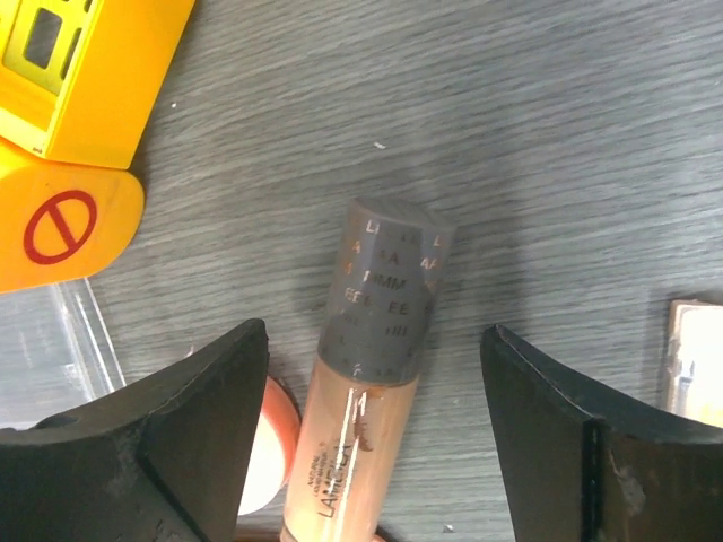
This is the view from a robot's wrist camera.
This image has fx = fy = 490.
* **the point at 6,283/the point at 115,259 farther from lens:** The point at 115,259
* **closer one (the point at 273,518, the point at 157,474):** The point at 157,474
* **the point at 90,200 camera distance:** 0.146 m
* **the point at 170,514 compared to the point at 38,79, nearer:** The point at 170,514
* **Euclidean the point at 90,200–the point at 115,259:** 0.039 m
